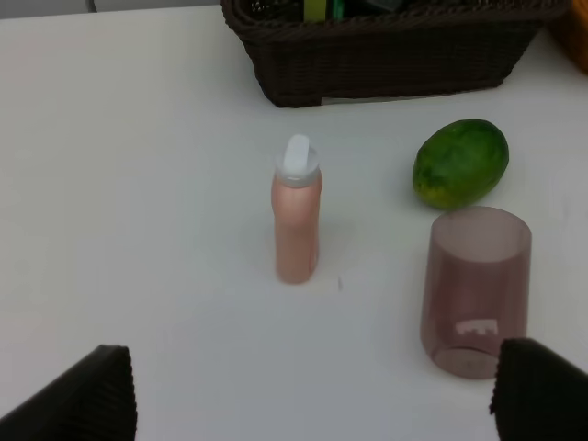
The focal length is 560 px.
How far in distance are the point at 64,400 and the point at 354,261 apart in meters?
0.345

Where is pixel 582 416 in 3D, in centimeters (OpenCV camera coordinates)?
(4.4, 3.0, 8.5)

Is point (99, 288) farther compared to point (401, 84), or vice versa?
point (401, 84)

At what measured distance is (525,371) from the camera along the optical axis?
0.101m

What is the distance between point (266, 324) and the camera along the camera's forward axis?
0.392 metres

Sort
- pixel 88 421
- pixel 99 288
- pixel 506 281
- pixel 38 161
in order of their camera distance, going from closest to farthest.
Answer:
pixel 88 421, pixel 506 281, pixel 99 288, pixel 38 161

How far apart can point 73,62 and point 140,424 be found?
0.398 metres

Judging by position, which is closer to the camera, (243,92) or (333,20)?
(333,20)

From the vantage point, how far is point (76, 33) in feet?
2.035

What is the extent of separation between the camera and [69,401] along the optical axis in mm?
87

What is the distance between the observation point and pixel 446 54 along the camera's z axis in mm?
488

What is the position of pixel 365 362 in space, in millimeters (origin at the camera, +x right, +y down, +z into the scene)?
(48, 97, 372)

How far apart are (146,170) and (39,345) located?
0.170m

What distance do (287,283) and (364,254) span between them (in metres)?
0.064

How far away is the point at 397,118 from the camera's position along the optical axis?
520 millimetres

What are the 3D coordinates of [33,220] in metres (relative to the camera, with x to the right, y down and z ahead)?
(-0.210, 0.003, 0.458)

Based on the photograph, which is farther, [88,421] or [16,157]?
[16,157]

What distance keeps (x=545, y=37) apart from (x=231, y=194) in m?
0.376

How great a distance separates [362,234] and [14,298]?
0.263m

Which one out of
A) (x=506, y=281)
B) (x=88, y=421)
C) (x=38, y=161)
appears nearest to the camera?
(x=88, y=421)

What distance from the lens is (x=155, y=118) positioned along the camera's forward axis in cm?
52.9

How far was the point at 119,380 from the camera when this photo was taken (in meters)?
0.103

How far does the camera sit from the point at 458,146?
415 millimetres
